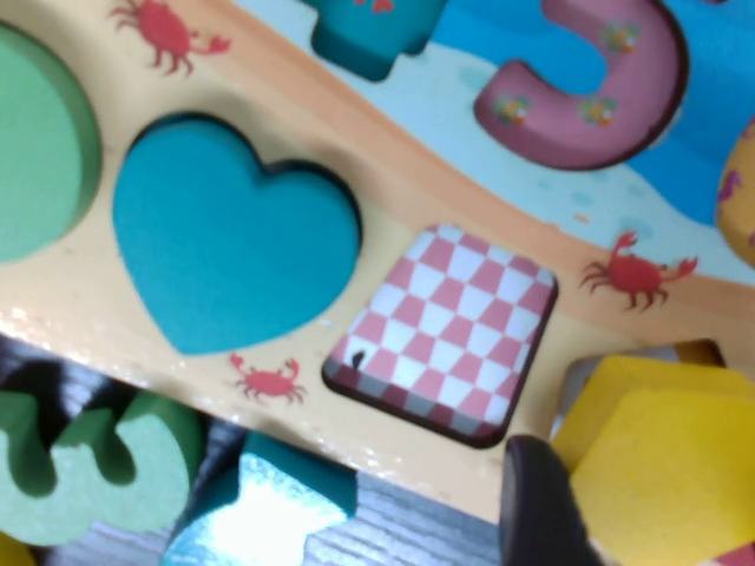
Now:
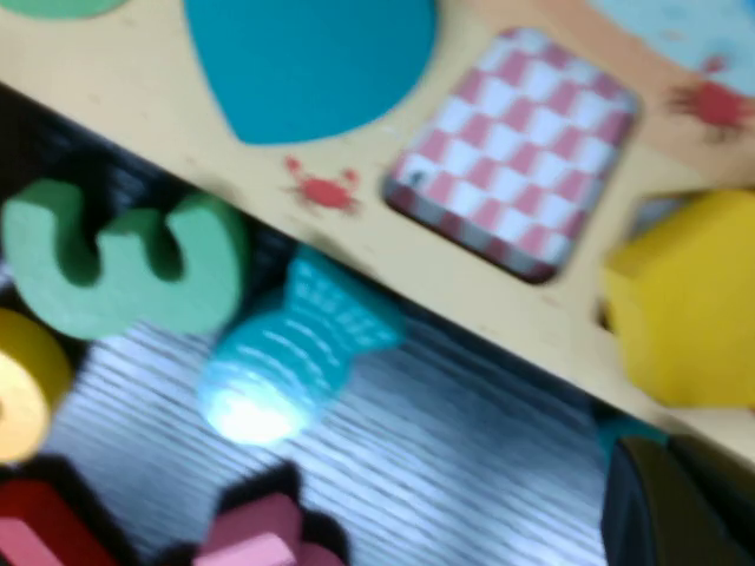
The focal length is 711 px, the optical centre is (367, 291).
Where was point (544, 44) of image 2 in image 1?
[465, 234]
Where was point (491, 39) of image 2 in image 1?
[415, 235]
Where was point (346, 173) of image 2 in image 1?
[288, 364]
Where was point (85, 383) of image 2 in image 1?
out of view
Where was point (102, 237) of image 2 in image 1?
[54, 449]
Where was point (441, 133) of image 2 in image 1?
[378, 316]
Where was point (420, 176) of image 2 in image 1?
[362, 355]
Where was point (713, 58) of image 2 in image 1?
[623, 235]
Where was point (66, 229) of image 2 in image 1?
[20, 443]
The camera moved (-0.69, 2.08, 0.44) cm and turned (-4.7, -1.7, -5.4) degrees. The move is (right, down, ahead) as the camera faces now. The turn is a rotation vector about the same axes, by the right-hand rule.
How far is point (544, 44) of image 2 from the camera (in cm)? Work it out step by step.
Same point in image 1: (465, 234)
Lens distortion: small
With the camera's turn undone = (465, 234) rotated by (4.7, 1.7, 5.4) degrees = (495, 185)
Parallax in y = 185 - 44 = 141 px
Pixels from centre = 185 - 291 = -106 px
Depth = (focal length * move down - pixels from centre * move ahead) / parallax = (711 * 2.08 - (-106) * 0.44) / 141 = (1478.88 - (-46.64)) / 141 = 1525.52 / 141 = 10.8 cm
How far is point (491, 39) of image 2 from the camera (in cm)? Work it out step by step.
Same point in image 1: (415, 235)
Lens distortion: small
With the camera's turn undone = (415, 235) rotated by (4.7, 1.7, 5.4) degrees = (445, 182)
Parallax in y = 182 - 39 = 143 px
Pixels from centre = 182 - 291 = -109 px
Depth = (focal length * move down - pixels from centre * move ahead) / parallax = (711 * 2.08 - (-109) * 0.44) / 143 = (1478.88 - (-47.96)) / 143 = 1526.84 / 143 = 10.7 cm
